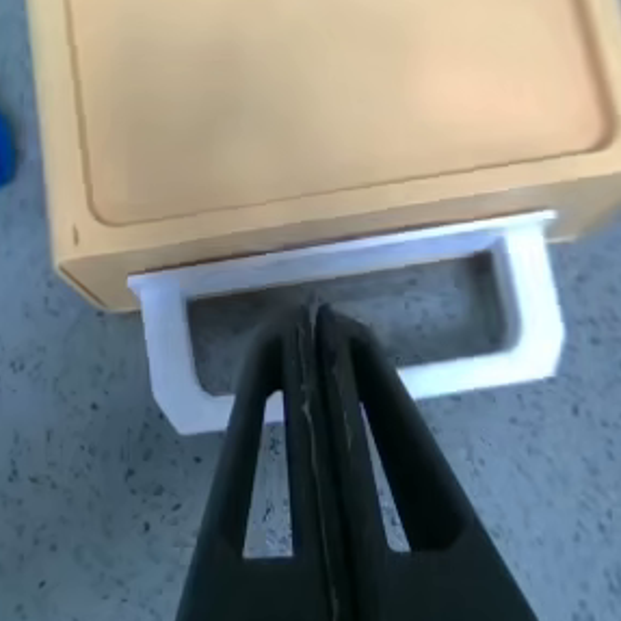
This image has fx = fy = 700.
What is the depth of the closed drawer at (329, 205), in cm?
23.5
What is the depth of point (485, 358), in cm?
24.3
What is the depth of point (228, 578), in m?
0.080
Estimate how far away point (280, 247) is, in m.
0.233
